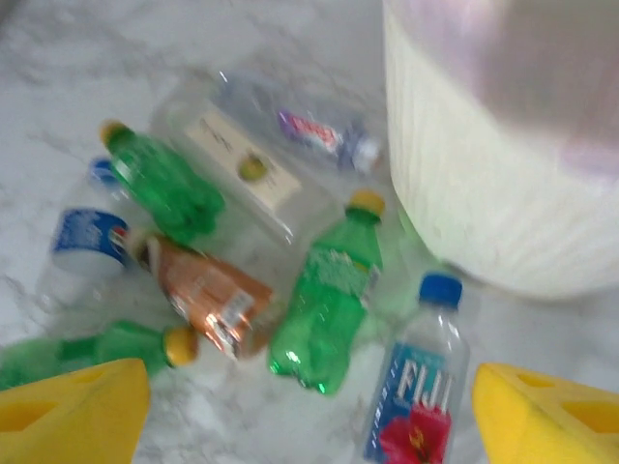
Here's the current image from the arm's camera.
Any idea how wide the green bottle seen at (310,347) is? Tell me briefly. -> Something like 52 millimeters.
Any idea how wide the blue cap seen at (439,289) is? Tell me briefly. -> Something like 29 millimeters.
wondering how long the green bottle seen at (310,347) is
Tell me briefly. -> Best guess, 157 millimeters.
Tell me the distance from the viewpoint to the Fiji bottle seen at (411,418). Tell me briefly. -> The Fiji bottle seen at (411,418) sits about 239 millimeters away.
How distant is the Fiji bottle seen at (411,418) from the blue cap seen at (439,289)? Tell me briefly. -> It comes to 91 millimeters.
